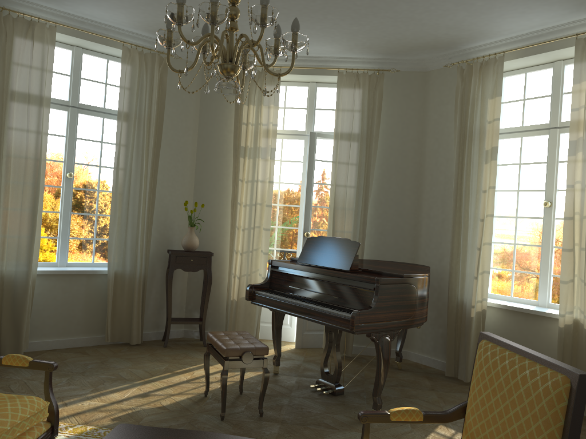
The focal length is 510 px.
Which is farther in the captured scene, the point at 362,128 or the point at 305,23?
the point at 362,128

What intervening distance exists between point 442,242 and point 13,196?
15.1 ft

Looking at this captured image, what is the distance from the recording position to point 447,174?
19.1 ft

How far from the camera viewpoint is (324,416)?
161 inches

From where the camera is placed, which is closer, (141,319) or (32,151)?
(32,151)

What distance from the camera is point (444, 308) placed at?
576 cm

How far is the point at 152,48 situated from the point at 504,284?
4.87 meters

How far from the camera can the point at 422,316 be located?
4.35 m

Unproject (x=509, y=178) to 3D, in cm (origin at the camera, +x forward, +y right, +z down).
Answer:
(558, 238, -45)

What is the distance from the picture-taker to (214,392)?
4.47 meters

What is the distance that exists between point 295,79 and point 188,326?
3449mm

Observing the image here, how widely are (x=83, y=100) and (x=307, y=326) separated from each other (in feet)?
12.5

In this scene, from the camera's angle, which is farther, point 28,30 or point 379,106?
point 379,106

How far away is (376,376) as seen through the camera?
4.06 m

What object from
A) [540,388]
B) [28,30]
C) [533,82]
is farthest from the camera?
[533,82]

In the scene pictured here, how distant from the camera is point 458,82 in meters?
5.60

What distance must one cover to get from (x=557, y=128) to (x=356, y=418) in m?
3.51

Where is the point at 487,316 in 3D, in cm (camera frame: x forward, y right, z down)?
(534, 205, 102)

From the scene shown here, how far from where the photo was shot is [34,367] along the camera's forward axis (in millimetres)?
2718

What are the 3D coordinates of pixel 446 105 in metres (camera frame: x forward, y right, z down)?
(5.91, 1.78, -1.33)

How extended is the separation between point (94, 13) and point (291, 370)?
4.29 metres

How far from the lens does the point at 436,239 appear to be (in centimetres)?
590

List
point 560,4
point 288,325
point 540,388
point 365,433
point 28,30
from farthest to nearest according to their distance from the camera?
point 288,325 → point 28,30 → point 560,4 → point 365,433 → point 540,388
